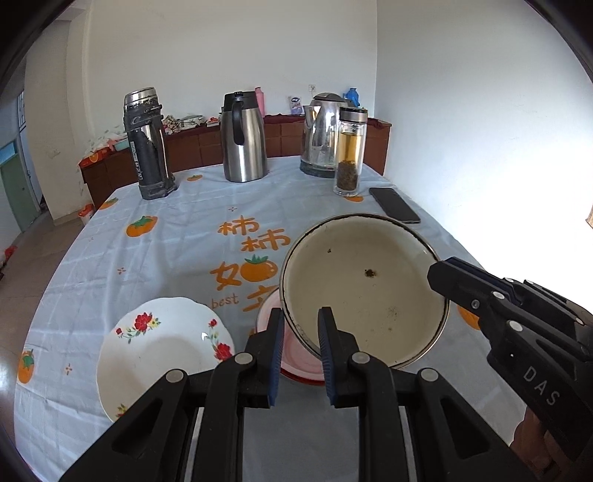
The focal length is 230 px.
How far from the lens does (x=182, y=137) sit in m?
1.779

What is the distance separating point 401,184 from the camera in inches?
85.03

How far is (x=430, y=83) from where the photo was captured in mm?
1291

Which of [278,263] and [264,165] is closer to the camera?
[278,263]

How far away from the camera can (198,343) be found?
0.222 meters

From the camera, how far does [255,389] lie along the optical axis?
6.6 centimetres

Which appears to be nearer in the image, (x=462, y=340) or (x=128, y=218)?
(x=462, y=340)

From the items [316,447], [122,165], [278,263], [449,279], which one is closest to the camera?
[449,279]

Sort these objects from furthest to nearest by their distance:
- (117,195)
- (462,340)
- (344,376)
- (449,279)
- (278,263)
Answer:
(117,195)
(278,263)
(462,340)
(449,279)
(344,376)

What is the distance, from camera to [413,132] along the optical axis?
1.750 meters

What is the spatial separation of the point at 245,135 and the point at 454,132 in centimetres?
166.7

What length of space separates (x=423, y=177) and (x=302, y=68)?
68.52 inches

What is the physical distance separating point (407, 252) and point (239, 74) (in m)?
2.642

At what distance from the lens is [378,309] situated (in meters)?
0.145

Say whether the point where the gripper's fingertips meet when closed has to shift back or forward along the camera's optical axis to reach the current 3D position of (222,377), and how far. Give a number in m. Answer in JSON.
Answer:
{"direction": "back", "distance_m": 0.065}

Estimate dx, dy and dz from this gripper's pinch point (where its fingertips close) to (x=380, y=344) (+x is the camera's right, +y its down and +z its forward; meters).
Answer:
(0.052, 0.021, -0.001)

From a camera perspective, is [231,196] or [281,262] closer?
[281,262]

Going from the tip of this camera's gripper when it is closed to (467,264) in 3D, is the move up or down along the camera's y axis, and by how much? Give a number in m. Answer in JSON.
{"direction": "up", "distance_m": 0.029}

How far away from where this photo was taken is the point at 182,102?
1.856 metres

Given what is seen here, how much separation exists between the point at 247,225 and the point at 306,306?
0.327 meters

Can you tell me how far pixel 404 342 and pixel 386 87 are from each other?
279.7cm

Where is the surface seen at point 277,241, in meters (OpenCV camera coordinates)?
(-0.038, -0.024, 0.395)

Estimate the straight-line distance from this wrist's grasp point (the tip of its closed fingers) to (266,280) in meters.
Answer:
0.202

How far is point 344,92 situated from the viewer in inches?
83.49

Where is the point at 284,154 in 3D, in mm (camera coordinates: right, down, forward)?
(-151, -1024, 2140)

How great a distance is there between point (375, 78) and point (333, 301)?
2.996 meters

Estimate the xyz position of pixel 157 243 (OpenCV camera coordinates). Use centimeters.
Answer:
(-28.4, -2.4, 39.3)
